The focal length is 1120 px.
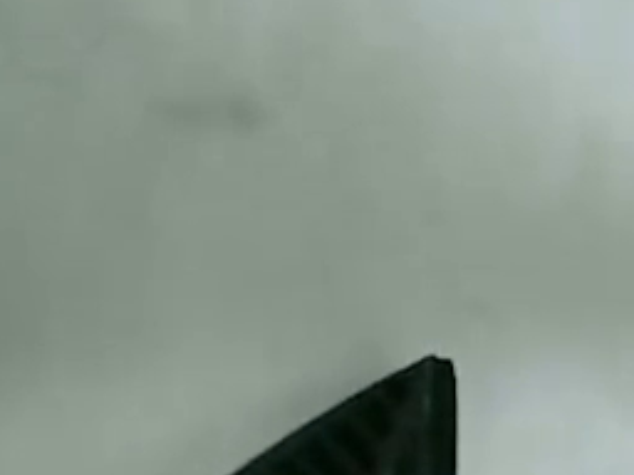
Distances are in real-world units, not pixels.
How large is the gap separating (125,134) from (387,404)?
1.78 inches

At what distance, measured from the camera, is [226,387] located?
0.473 ft

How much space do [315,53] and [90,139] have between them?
1.13 inches

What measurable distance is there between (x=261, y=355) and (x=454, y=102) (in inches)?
1.57

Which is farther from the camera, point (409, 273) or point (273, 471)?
point (409, 273)

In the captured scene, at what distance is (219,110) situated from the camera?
0.134m

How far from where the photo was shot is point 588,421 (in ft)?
0.455

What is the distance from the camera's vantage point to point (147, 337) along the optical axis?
0.144 metres

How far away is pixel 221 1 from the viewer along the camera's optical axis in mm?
131

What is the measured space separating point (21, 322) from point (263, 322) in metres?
0.030

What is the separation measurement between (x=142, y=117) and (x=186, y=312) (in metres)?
0.024

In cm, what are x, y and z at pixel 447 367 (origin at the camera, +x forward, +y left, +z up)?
(12.6, -1.5, -1.5)

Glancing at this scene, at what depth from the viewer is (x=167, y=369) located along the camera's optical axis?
14.5 centimetres

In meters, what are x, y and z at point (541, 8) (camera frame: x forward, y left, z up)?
(0.125, -0.025, 0.026)

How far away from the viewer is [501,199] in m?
0.132

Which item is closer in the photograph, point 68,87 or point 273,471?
point 273,471

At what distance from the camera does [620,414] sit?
5.42 inches

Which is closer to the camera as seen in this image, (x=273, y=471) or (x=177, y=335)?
(x=273, y=471)

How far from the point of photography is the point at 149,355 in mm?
144

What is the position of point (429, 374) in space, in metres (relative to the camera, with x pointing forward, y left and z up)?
(0.123, -0.012, -0.015)

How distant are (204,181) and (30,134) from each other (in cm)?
2.1
